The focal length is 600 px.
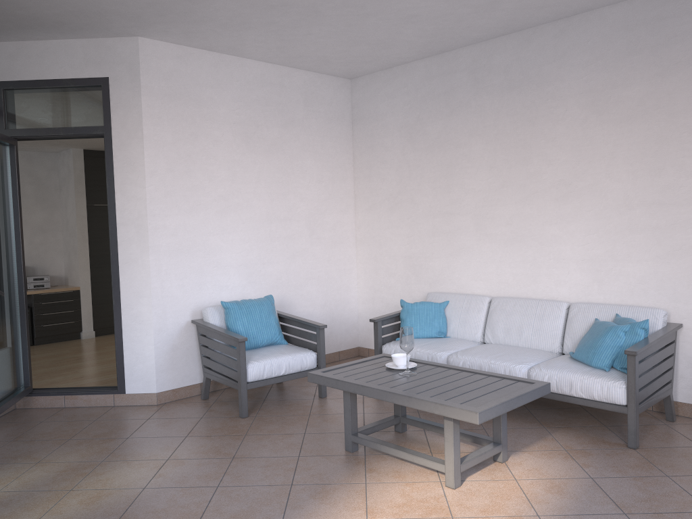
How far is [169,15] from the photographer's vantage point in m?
4.22

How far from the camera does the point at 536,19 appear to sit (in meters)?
4.54

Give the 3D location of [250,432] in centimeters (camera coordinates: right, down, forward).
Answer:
(-65, 118, 409)

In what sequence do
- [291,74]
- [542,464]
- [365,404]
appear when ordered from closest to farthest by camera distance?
1. [542,464]
2. [365,404]
3. [291,74]

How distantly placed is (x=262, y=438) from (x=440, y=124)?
316 centimetres

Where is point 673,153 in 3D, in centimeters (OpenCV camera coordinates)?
(222, -72, 405)

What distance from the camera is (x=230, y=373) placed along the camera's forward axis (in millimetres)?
4501

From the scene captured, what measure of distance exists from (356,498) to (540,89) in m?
3.39

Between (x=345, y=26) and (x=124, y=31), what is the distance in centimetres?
167

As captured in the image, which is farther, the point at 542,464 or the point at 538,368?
the point at 538,368

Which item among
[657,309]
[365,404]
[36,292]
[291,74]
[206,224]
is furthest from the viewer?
[36,292]

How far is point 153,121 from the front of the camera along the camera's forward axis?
4738 millimetres

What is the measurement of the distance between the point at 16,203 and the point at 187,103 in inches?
60.9

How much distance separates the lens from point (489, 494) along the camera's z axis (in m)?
3.04

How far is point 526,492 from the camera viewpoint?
10.00ft

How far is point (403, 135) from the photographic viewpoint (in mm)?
5750

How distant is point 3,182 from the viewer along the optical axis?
4.53 meters

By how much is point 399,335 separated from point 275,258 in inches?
53.2

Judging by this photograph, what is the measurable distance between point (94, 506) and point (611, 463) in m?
2.80

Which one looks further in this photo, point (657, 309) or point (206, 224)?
point (206, 224)

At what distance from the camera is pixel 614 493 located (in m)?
3.00

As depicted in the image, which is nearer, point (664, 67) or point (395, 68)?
point (664, 67)

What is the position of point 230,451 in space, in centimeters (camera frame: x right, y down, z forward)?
(-73, 120, 375)
